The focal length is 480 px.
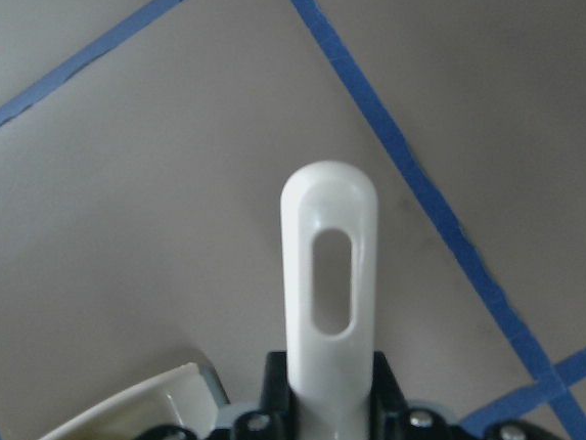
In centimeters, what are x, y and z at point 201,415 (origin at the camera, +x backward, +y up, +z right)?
(-21.8, -8.9, -4.2)

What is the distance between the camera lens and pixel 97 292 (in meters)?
0.232

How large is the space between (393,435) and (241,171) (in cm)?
13.8

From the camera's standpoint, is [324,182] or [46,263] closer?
[324,182]

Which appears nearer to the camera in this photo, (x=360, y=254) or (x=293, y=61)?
(x=360, y=254)

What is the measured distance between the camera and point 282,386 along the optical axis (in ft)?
0.444

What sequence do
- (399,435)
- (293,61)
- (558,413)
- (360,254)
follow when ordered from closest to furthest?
(399,435) → (360,254) → (558,413) → (293,61)

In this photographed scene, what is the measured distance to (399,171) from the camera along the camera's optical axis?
0.211 metres

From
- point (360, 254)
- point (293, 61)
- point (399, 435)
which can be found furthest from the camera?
point (293, 61)

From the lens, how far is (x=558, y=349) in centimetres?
19.5

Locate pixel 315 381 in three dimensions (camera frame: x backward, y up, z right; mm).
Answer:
(-137, -46, 6)

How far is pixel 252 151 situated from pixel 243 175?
0.039 ft

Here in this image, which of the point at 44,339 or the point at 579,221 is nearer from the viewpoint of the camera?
the point at 579,221

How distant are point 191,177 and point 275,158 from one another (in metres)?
0.042

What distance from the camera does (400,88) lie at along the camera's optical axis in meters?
0.213

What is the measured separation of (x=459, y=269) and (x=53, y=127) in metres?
0.210

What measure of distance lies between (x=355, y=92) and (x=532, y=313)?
122mm

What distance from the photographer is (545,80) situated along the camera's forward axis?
203 millimetres

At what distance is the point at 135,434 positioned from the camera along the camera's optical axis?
0.222 meters

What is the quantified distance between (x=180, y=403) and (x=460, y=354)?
12.7cm

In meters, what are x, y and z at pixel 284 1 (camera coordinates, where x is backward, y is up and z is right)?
(-0.226, 0.105, -0.004)

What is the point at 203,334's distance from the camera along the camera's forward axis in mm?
221

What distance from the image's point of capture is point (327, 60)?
0.220m
